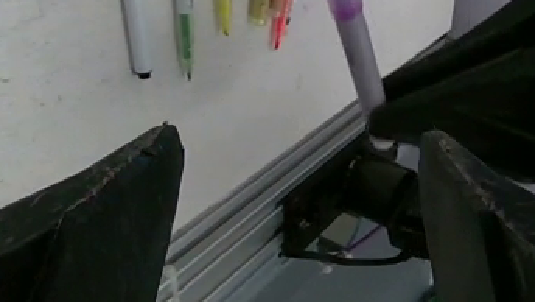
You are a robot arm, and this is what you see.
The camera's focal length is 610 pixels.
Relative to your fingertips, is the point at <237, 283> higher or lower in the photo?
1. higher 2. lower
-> 2
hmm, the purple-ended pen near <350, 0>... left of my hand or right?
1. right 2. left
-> 1
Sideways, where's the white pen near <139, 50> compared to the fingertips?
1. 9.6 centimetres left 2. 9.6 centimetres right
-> 1
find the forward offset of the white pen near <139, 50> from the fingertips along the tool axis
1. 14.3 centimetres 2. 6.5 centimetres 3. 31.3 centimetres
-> 1
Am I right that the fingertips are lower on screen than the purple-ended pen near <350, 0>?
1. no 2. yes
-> 2
